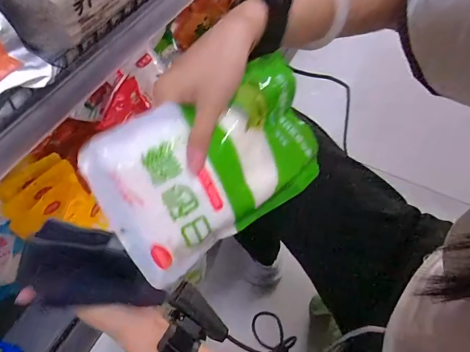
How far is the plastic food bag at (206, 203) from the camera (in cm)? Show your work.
Edges: (109, 226), (304, 121)
True span ≈ 20.1 cm
Apparent span = √((304 - 109)² + (226 - 121)²) = 221 px
Focal length ≈ 350 px
Distance = focal length · true span / apparent span = 350 · 20.1 / 221 = 31.8 cm
